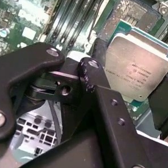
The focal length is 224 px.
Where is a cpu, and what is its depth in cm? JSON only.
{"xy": [137, 69], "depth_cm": 14.4}
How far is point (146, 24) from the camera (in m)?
0.25
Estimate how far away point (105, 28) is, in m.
0.26
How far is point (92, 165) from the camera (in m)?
0.07
